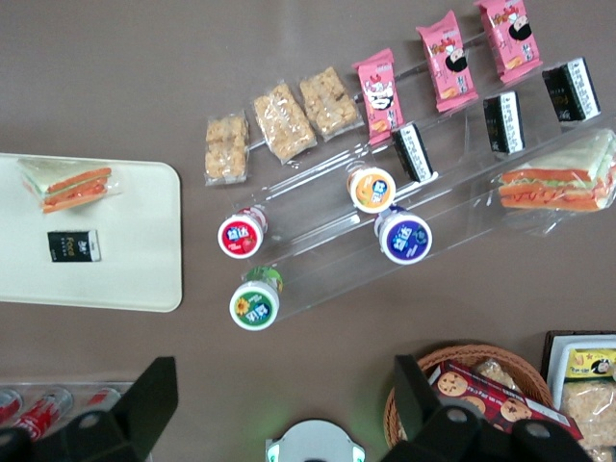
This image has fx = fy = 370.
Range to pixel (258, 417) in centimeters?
71.7

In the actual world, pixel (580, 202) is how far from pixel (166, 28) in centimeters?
61.4

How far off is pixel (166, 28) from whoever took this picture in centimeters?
57.5

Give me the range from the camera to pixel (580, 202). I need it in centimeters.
37.8

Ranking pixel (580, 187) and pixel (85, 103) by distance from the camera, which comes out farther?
pixel (85, 103)

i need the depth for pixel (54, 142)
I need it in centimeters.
61.5

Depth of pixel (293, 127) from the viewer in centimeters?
55.9

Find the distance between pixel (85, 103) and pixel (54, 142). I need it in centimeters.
8.7

